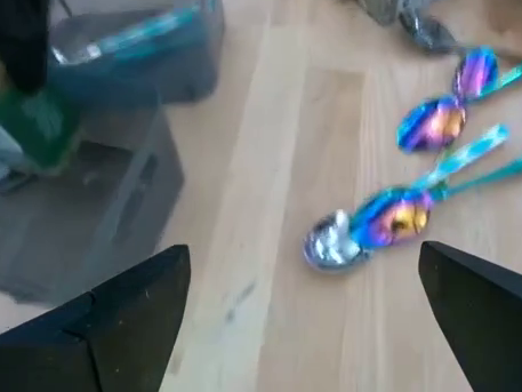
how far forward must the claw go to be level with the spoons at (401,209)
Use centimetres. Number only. 11.9
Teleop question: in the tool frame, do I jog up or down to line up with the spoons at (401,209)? down
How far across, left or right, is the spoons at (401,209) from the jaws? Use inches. right by 2.9
